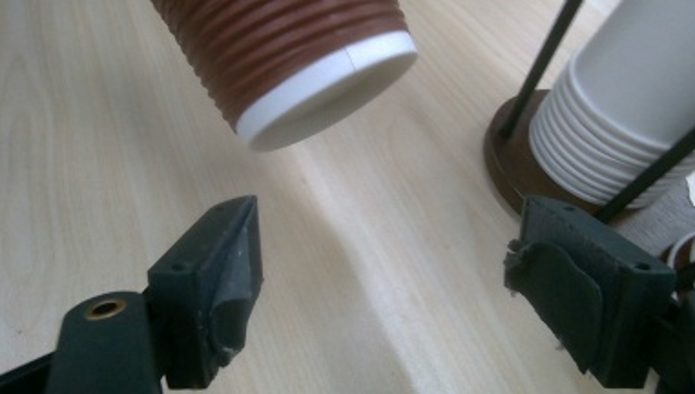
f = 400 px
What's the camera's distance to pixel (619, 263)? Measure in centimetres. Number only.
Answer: 6.4
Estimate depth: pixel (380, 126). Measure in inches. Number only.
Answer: 9.0
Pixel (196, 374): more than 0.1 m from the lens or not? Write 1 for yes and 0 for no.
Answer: 0
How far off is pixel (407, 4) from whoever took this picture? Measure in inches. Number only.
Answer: 11.9
